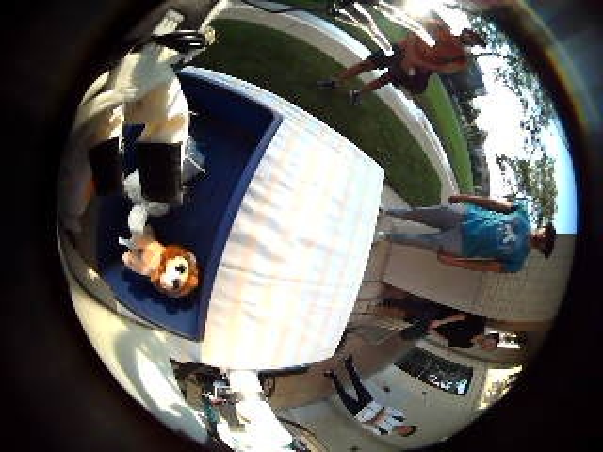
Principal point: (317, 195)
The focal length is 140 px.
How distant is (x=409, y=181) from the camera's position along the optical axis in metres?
1.986

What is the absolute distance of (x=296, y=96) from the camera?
43.91 inches

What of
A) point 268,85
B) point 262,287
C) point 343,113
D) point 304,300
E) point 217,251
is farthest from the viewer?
point 343,113

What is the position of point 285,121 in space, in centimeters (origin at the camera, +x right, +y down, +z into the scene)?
(-7.2, -20.7, 30.0)

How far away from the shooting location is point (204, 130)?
0.212m

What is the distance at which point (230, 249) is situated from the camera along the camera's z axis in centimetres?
24.1

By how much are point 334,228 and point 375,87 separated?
167.3 centimetres

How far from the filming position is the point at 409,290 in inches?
51.51

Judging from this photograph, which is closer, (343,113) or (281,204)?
(281,204)

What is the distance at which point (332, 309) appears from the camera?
35.7 centimetres

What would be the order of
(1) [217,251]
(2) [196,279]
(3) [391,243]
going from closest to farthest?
(1) [217,251], (2) [196,279], (3) [391,243]

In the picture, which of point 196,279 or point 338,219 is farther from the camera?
point 338,219

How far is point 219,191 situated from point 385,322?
95.1 cm

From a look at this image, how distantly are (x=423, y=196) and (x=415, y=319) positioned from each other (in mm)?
2082

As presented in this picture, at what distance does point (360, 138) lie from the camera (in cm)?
147.8

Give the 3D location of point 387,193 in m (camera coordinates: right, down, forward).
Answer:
(0.923, -0.195, 1.704)

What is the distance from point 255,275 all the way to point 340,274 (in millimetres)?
226

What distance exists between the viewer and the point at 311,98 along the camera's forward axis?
3.899 feet

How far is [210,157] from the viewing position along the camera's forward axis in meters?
0.222

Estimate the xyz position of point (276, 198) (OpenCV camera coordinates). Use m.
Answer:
(-0.083, -0.020, 0.290)

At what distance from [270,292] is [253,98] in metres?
0.371

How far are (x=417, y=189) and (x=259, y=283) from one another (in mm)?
2692

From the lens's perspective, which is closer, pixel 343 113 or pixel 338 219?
pixel 338 219
